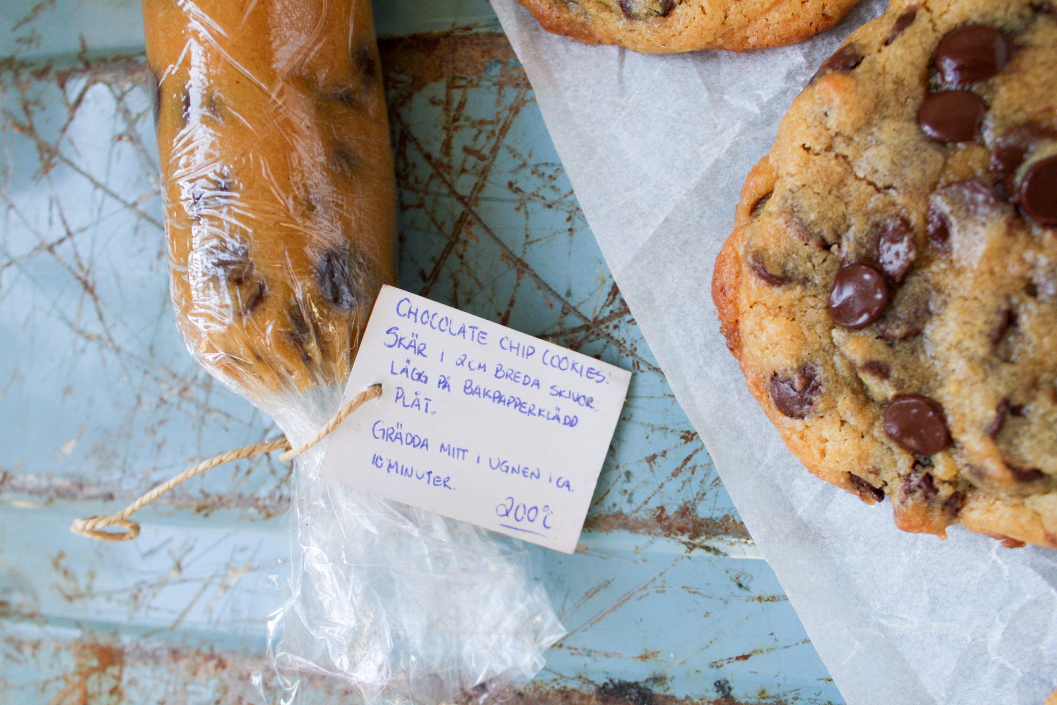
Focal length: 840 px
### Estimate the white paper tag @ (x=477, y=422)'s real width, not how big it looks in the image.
I'd say 6.9 cm.

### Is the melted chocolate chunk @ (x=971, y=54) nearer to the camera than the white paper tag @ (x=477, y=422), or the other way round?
The melted chocolate chunk is nearer the lens.

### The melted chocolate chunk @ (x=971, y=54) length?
Estimated 1.5 cm.

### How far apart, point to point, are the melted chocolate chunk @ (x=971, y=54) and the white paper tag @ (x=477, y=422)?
I'd say 13.7 cm.

